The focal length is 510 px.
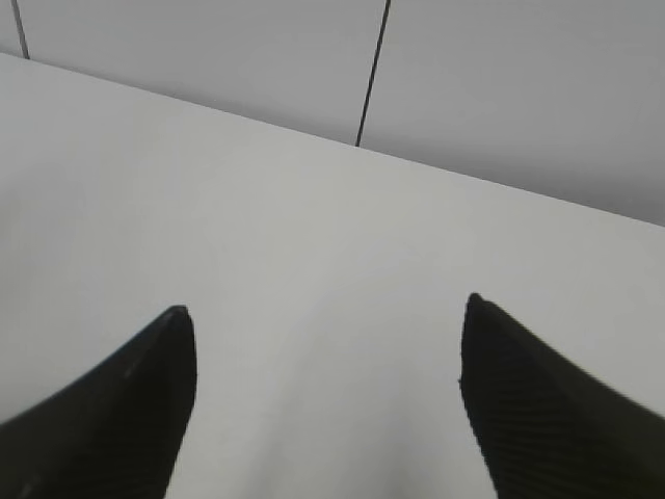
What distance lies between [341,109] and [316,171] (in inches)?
3.66

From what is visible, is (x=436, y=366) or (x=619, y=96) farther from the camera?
(x=619, y=96)

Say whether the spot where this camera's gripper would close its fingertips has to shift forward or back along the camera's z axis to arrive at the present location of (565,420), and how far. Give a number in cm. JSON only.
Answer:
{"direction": "back", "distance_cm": 4.6}

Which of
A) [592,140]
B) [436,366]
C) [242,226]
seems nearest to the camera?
[436,366]

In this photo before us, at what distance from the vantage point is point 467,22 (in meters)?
0.491

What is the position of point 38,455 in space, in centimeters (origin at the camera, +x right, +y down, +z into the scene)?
(-3.7, 2.8, 6.4)

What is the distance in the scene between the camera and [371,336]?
15.31 inches

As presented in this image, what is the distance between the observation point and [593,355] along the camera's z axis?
0.404 metres

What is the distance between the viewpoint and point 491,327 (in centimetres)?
10.4

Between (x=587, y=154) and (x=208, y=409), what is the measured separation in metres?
0.462

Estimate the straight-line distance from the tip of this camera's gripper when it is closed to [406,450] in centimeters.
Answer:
24.1

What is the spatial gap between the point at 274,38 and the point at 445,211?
25.6 cm

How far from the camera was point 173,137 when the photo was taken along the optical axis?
544mm

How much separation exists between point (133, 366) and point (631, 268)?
508mm

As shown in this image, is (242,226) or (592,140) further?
(592,140)

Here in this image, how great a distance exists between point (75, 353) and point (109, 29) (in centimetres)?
39.5

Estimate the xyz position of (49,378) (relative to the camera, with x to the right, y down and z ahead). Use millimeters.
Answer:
(-184, 95, 331)

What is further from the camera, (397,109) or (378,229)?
(397,109)

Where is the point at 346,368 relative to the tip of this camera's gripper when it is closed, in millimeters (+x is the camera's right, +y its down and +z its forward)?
(10, 73, 244)

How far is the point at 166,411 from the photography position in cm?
10.0

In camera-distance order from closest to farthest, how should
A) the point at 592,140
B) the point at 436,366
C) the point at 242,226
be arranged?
the point at 436,366
the point at 242,226
the point at 592,140

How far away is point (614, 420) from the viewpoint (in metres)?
0.073

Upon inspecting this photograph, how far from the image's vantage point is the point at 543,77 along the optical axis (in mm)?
509

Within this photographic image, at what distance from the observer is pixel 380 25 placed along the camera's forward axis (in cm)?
50.9

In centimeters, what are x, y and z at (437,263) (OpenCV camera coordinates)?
(9.3, 2.9, 45.7)

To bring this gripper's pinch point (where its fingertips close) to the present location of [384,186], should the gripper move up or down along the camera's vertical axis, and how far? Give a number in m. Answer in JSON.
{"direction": "up", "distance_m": 0.071}

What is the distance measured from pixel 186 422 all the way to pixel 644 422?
0.088 m
